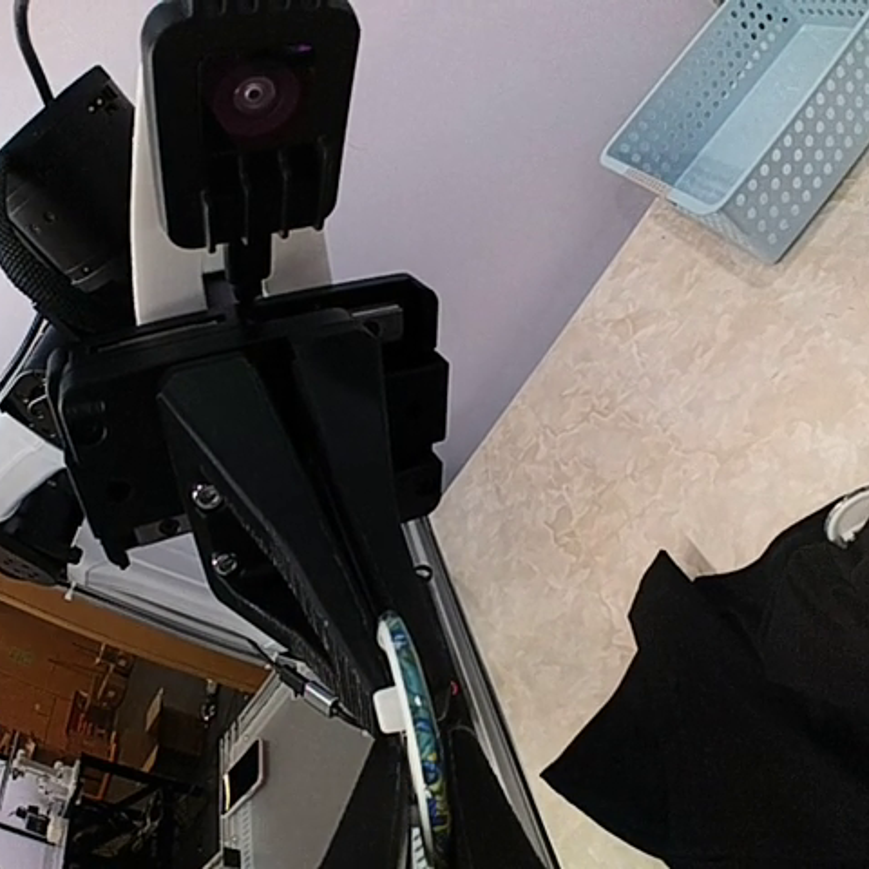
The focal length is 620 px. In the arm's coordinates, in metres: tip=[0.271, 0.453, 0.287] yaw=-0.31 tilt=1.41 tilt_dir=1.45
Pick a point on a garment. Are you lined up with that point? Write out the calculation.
Garment: pixel (795, 716)
Going straight down, the gripper lands at: (848, 816)
Offset right in the picture ≈ -0.007 m
Offset up in the picture ≈ 0.059 m
Picture right, in the arm's axes = (cos(yaw), sin(yaw)) = (cos(-0.31), sin(-0.31)) = (0.952, -0.305)
Picture up, in the arm's axes = (-sin(yaw), cos(yaw)) = (0.305, 0.952)
Move = offset right × picture right + offset up × picture up = -0.007 × (0.952, -0.305) + 0.059 × (0.305, 0.952) = (0.011, 0.058) m
Target = tip + move = (0.271, 0.453) + (0.011, 0.058) = (0.282, 0.511) m
Distance to move = √(0.011² + 0.058²) = 0.059 m
Lined up (within 0.02 m)? 0.059 ≥ 0.02, so no
